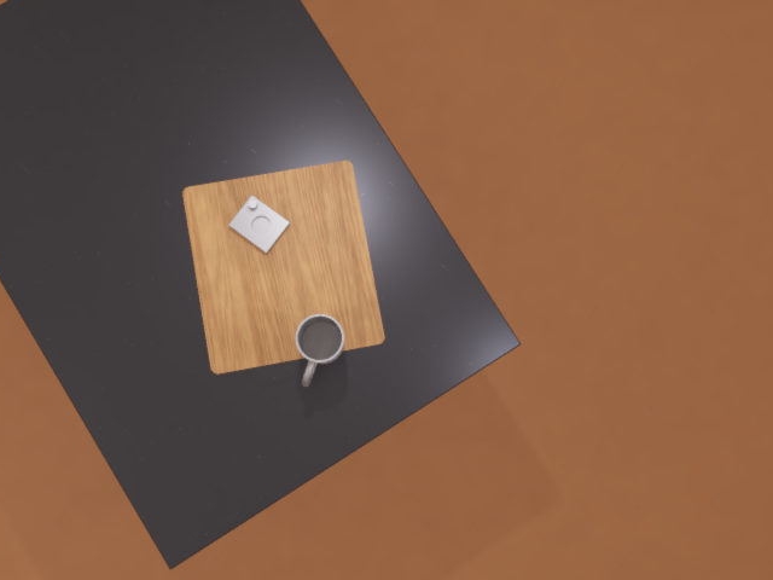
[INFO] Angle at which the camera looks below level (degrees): 83
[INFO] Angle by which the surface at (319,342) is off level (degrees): 0
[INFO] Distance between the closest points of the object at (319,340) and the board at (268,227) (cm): 12.5
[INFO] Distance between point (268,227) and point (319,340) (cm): 18.7
